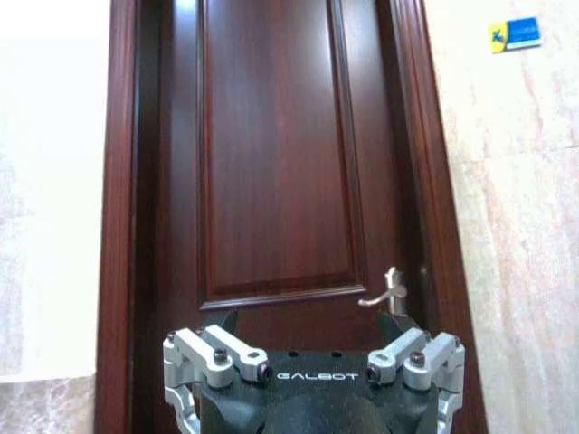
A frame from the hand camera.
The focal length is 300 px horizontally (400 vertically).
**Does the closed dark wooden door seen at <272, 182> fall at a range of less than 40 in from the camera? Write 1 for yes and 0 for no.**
1

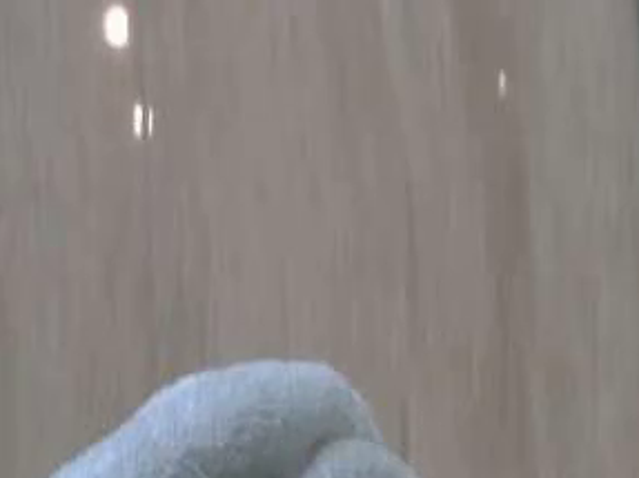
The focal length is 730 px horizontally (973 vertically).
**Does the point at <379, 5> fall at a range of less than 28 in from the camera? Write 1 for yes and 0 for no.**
1

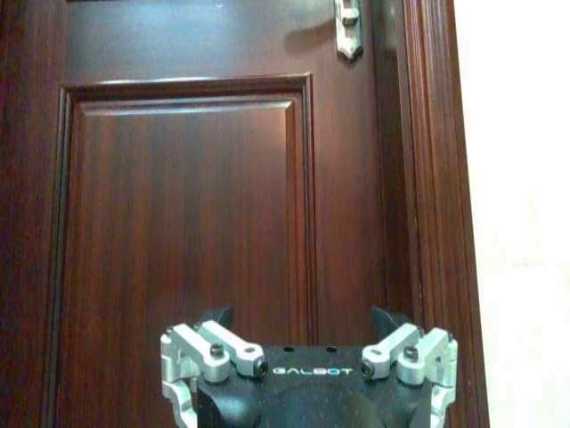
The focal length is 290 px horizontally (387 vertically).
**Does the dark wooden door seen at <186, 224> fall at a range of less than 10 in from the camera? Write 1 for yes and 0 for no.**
0

